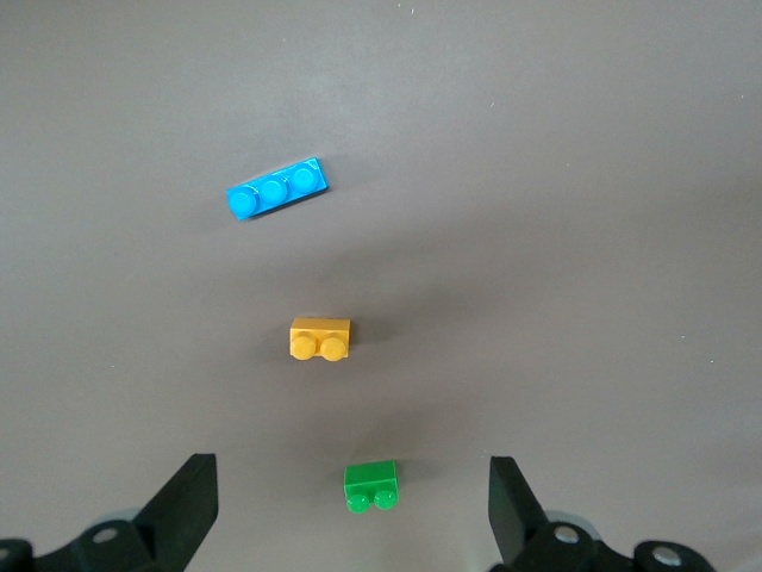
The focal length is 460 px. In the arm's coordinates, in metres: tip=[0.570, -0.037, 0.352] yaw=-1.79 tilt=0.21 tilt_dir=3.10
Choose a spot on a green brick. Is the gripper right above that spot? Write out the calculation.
Green brick: at (372, 482)
Spot straight below the gripper: (362, 253)
Offset right in the image: about 0.002 m
Offset up in the image: about -0.264 m
Image right, in the arm's axes = (cos(yaw), sin(yaw)) = (cos(-1.79), sin(-1.79)) = (-0.217, -0.976)
Image up, in the arm's axes = (-sin(yaw), cos(yaw)) = (0.976, -0.217)
Move = offset right * image right + offset up * image up = 0.002 * (-0.217, -0.976) + (-0.264) * (0.976, -0.217) = (-0.258, 0.055) m
Goal = tip + move = (0.570, -0.037) + (-0.258, 0.055) = (0.312, 0.018) m
Length of the move = sqrt((-0.258)^2 + 0.055^2) = 0.264 m
Lined up (within 0.02 m)? 0.264 >= 0.02, so no
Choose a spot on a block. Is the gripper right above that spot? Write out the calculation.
Block: at (283, 187)
Spot straight below the gripper: (362, 253)
Offset right in the image: about -0.071 m
Offset up in the image: about 0.076 m
Image right, in the arm's axes = (cos(yaw), sin(yaw)) = (cos(-1.79), sin(-1.79)) = (-0.217, -0.976)
Image up, in the arm's axes = (-sin(yaw), cos(yaw)) = (0.976, -0.217)
Move = offset right * image right + offset up * image up = -0.071 * (-0.217, -0.976) + 0.076 * (0.976, -0.217) = (0.090, 0.053) m
Goal = tip + move = (0.570, -0.037) + (0.090, 0.053) = (0.660, 0.016) m
Length of the move = sqrt(0.090^2 + 0.053^2) = 0.104 m
Lined up (within 0.02 m)? 0.104 >= 0.02, so no
